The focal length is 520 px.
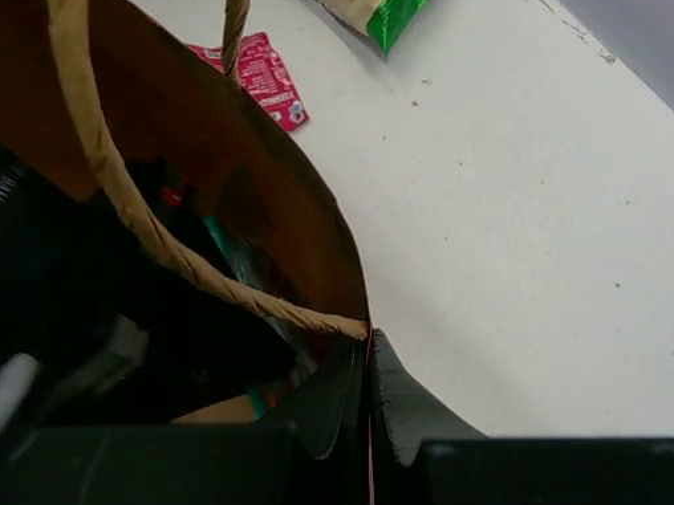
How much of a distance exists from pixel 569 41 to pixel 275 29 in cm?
29.5

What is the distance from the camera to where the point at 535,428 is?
409mm

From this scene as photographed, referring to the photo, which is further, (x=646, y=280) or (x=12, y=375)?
(x=646, y=280)

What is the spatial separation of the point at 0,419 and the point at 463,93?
46.4 cm

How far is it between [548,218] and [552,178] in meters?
0.040

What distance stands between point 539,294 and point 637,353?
0.100 meters

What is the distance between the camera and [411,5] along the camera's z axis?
46.2 centimetres

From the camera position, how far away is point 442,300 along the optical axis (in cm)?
43.3

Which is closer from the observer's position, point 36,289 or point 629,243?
point 36,289

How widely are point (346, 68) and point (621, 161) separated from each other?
0.276m

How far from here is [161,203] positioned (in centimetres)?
15.4

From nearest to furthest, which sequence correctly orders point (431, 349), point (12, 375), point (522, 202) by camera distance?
1. point (12, 375)
2. point (431, 349)
3. point (522, 202)

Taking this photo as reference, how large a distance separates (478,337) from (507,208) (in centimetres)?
12.1

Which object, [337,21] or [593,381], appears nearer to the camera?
[593,381]

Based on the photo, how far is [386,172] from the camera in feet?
1.516

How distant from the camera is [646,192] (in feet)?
1.567

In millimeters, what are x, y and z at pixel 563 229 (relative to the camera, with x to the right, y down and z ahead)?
(205, -20, 460)

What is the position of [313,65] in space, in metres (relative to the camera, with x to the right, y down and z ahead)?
(-0.021, -0.172, 0.486)

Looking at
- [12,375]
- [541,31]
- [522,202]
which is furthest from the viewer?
[541,31]

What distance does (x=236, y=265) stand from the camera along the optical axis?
17.5 cm

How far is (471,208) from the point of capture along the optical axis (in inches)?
18.06

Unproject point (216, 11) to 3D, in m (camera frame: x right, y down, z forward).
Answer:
(-0.111, -0.223, 0.494)

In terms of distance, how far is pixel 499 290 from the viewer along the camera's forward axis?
43.9 centimetres
